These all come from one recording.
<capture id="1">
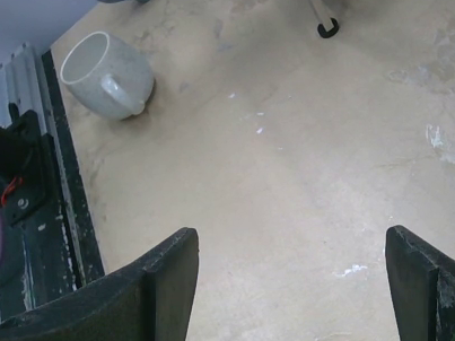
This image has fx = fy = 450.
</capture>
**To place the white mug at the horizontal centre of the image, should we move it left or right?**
right

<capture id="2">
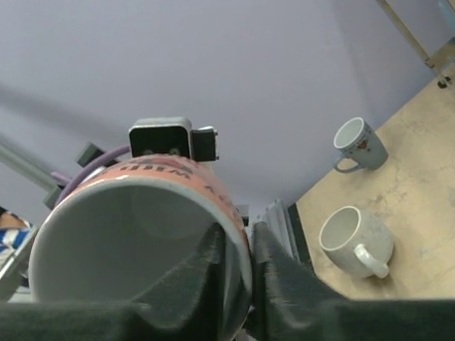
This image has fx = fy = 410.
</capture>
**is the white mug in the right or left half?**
right

